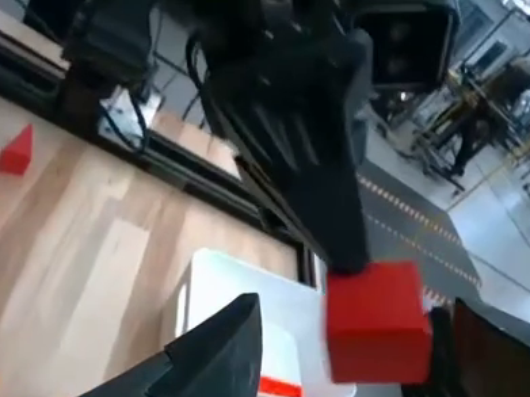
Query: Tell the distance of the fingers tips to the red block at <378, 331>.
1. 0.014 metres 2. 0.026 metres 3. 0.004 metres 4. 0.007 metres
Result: 2
